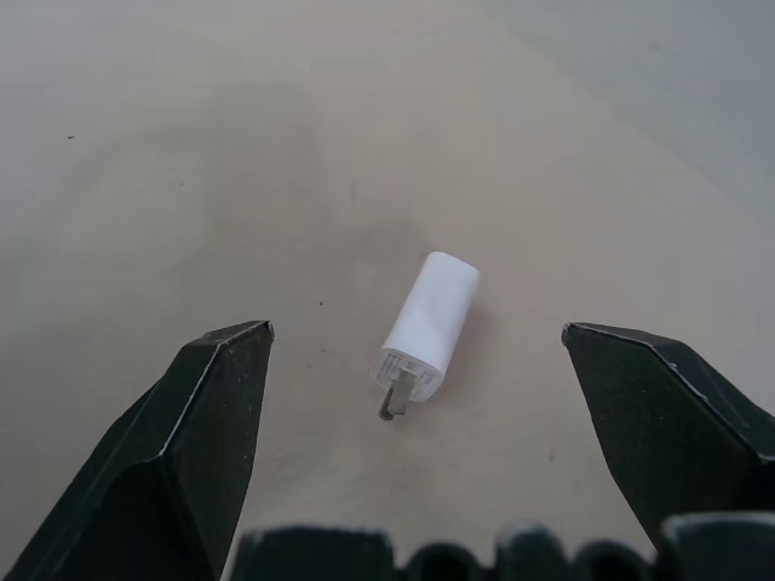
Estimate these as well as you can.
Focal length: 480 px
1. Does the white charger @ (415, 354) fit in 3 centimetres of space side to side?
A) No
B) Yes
B) Yes
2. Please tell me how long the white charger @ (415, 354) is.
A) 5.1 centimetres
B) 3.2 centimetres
A) 5.1 centimetres
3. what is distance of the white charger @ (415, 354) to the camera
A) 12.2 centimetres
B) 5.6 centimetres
A) 12.2 centimetres
